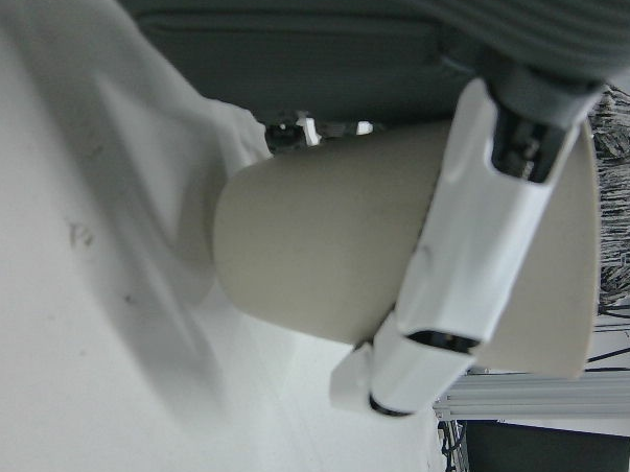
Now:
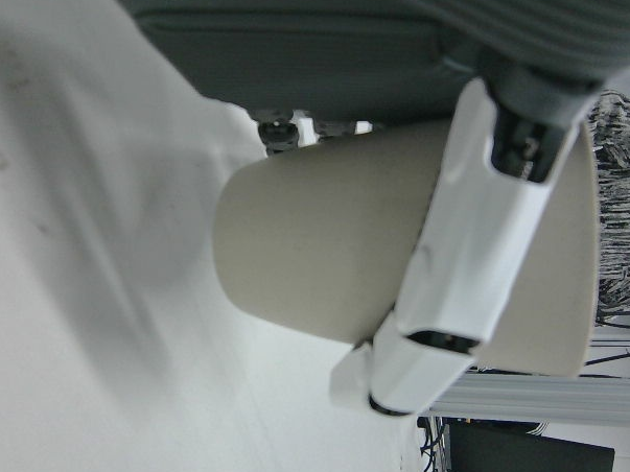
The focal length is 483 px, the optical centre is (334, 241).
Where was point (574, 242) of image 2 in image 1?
moved
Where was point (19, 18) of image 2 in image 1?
[87, 83]
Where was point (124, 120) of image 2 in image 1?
[181, 171]
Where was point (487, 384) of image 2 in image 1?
[506, 385]
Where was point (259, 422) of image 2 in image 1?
[313, 455]
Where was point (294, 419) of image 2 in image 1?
[340, 445]
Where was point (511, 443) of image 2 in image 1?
[527, 438]
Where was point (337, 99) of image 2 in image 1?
on the gripper
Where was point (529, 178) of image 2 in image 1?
on the gripper
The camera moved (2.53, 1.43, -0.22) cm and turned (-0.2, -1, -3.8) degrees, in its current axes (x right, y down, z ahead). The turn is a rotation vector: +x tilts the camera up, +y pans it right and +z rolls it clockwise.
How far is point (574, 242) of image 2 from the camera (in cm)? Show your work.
Match in image 1: it moved, so can't triangulate
Estimated depth ≈ 9.5 cm
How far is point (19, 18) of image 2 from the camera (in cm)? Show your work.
Match in image 1: (87, 83)
Lens distortion: small
Without the rotation = (87, 83) rotated by (0.2, 1, 3.8) degrees = (108, 67)
Parallax in x = 108 − 19 = 89 px
Pixels from centre = 108 − 334 = -226 px
Depth = (focal length × move right − pixels from centre × move ahead) / parallax = (483 × 2.53 − (-226) × (-0.22)) / 89 = (1221.99 − 49.72) / 89 = 1172.27 / 89 = 13.2 cm
